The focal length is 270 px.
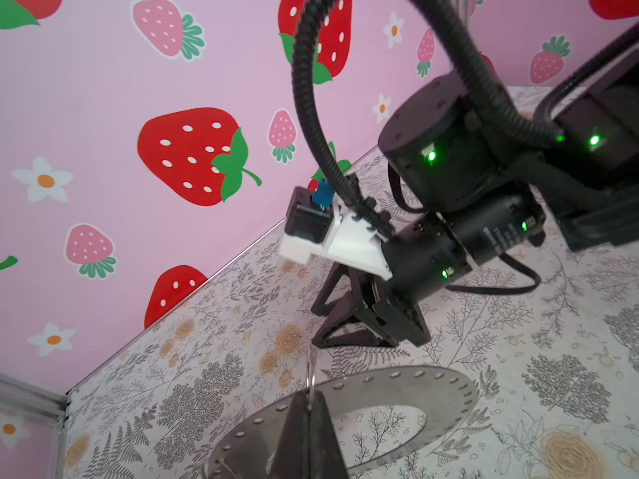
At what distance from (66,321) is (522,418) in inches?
26.78

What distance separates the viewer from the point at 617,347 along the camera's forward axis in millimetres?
272

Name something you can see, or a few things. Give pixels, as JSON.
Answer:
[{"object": "keyring", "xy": [435, 393]}]

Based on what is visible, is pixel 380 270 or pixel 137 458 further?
pixel 137 458

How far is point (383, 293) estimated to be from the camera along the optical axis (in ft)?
0.653

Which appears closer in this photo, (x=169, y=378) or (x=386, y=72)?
(x=169, y=378)

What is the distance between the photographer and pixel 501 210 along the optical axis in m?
0.186

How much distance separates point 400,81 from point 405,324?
66.9 centimetres

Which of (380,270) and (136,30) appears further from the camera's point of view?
(136,30)

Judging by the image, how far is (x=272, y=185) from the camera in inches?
23.63

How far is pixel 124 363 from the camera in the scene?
0.479m

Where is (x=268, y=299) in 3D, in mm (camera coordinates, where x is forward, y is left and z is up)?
(466, 91, -100)

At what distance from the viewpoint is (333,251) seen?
204 mm

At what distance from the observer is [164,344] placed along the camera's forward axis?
0.476 meters

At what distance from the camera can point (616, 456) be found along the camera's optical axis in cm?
22.4

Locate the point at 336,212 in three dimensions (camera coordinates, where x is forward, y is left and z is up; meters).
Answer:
(0.200, -0.012, 0.018)

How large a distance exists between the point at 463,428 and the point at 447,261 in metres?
0.179

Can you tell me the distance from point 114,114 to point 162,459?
1.546 feet
